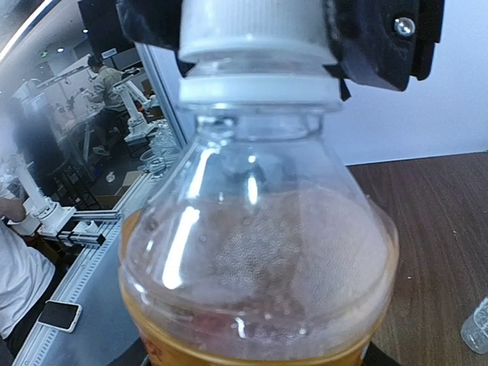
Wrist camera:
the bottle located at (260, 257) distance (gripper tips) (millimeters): 51
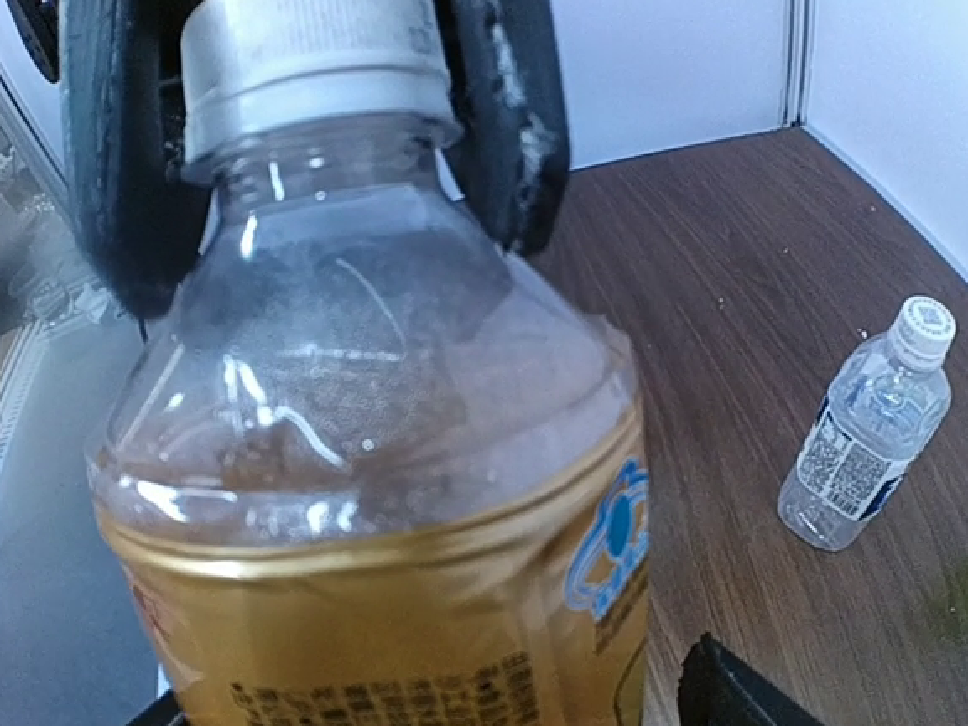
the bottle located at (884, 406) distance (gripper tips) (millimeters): 248
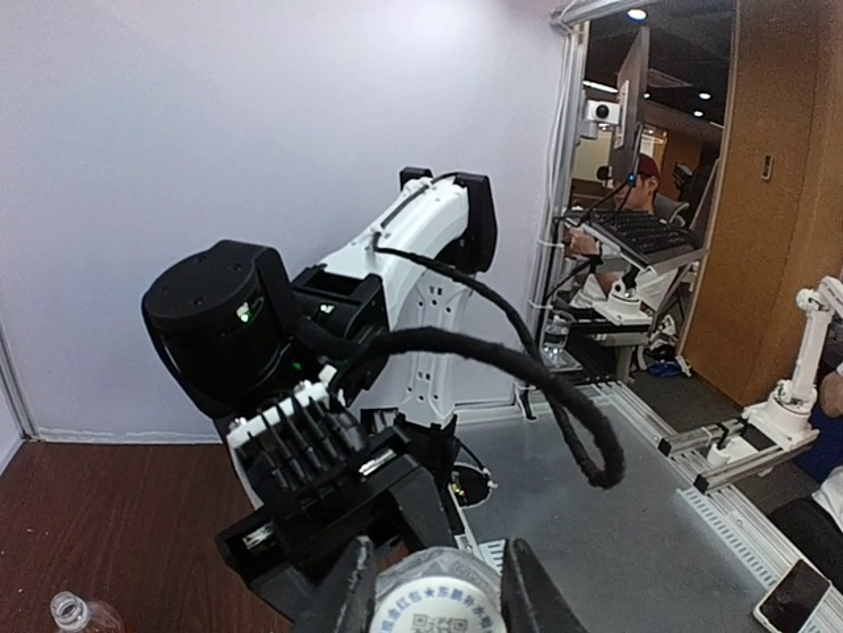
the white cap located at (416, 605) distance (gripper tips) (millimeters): 14
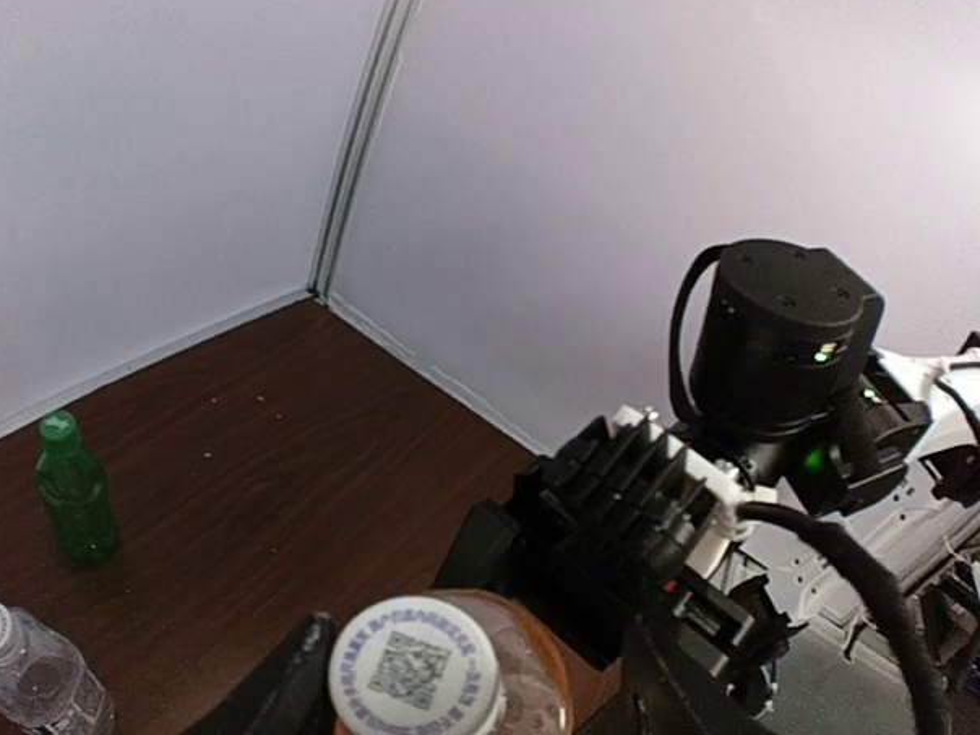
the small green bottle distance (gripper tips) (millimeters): 387
